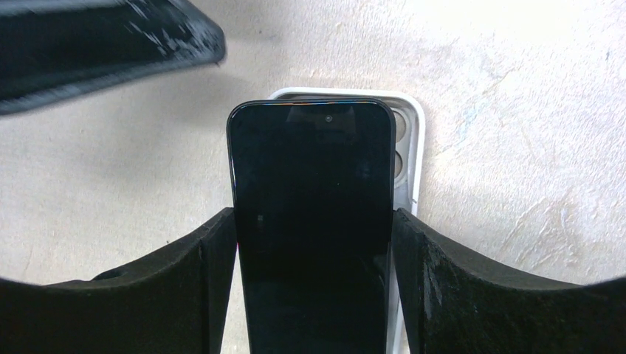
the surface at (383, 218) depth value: 14.5 centimeters
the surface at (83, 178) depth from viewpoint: 19.1 centimeters
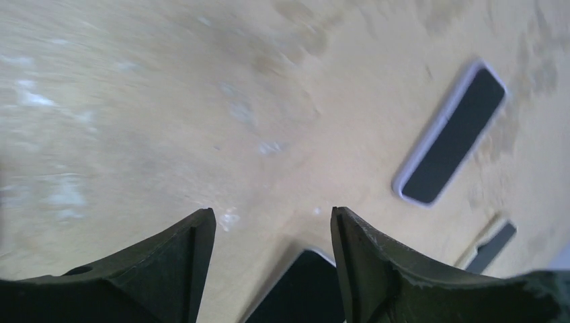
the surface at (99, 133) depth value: 17.0 centimeters
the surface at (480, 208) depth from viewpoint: 40.6 centimeters
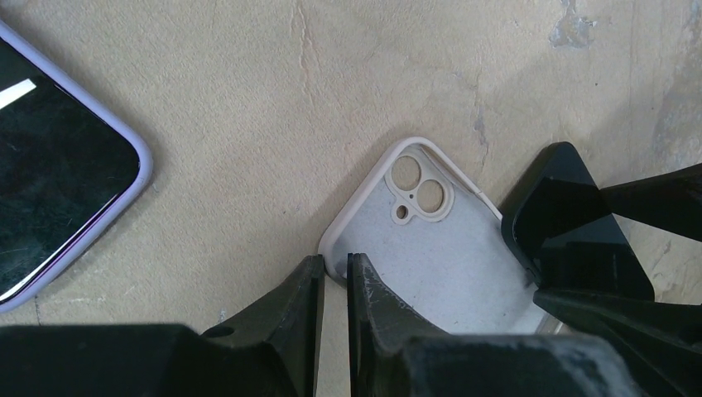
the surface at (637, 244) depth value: 24.1 centimeters
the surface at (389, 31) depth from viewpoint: 15.8 centimeters
